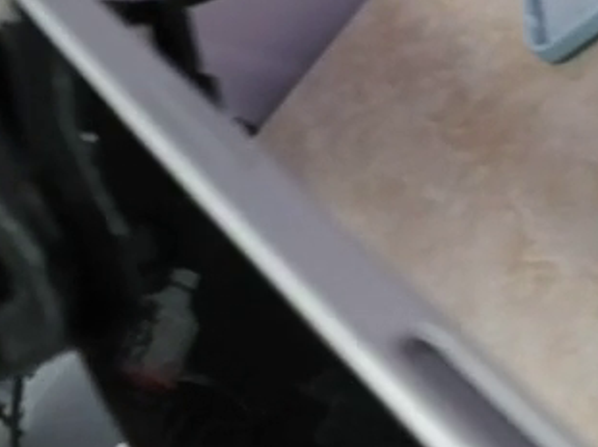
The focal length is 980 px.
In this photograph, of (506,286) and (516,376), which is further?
(506,286)

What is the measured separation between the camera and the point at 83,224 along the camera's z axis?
121 millimetres

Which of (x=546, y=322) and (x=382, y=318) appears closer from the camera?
(x=382, y=318)

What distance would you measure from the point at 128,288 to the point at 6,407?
0.736 metres

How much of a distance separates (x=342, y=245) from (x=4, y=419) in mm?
741

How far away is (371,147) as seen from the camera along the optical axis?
0.564 metres

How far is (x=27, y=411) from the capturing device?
774mm

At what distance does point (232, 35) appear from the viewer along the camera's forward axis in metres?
0.703

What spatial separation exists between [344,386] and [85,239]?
63 millimetres

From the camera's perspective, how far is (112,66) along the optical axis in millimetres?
95

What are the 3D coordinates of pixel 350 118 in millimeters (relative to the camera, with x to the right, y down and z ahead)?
(31, -65, 602)

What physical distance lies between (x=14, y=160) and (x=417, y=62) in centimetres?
45.4

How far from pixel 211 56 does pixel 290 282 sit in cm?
65.6

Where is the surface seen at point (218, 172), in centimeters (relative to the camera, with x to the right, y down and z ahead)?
(-0.6, -0.4, 7.9)

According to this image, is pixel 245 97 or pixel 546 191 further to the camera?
pixel 245 97

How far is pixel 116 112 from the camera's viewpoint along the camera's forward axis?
0.307ft

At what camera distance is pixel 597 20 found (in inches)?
17.08

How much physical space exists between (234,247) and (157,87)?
21mm

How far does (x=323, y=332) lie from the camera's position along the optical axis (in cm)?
6.7

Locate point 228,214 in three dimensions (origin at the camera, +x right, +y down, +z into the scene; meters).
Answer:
(-0.005, -0.001, 0.075)

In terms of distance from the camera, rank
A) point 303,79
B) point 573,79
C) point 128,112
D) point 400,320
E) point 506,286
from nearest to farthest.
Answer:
point 400,320, point 128,112, point 506,286, point 573,79, point 303,79

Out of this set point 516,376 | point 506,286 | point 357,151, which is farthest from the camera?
point 357,151

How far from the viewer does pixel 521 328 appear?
39.4 cm
